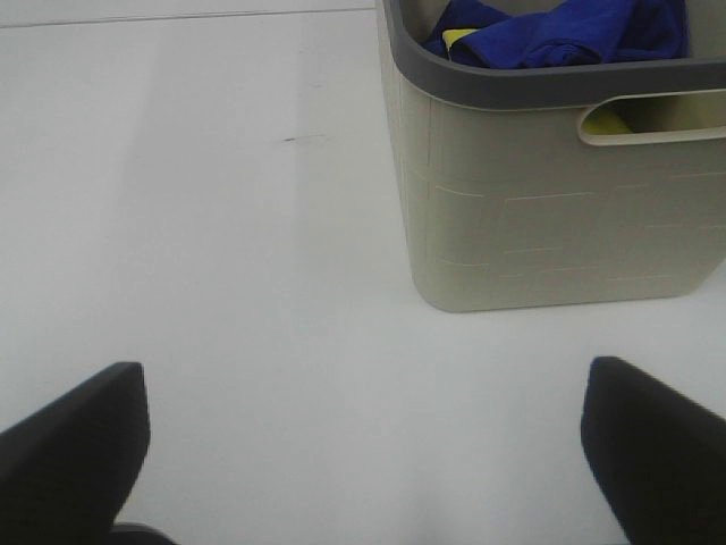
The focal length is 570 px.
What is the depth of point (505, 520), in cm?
33.0
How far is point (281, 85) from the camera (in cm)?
59.9
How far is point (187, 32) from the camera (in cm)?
66.8
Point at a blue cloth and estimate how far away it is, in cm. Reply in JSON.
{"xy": [556, 27], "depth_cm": 41.7}
